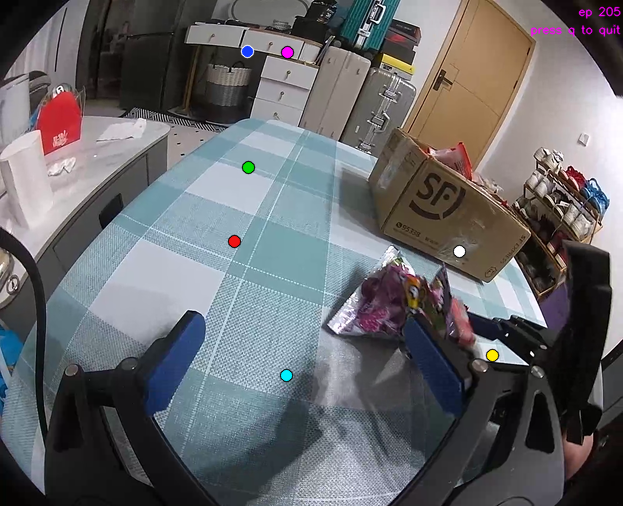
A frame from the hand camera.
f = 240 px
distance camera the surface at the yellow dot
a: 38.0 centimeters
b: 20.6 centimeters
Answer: b
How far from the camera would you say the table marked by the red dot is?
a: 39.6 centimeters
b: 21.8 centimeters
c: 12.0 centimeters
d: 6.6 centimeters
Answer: b
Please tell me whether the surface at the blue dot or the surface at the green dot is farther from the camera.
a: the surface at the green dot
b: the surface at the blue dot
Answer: b
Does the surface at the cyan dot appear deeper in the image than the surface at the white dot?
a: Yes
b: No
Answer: b
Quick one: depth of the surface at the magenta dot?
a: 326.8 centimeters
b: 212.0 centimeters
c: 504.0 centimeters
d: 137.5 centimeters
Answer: d
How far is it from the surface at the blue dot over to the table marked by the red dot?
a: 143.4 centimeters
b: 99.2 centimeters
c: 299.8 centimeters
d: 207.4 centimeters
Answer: d
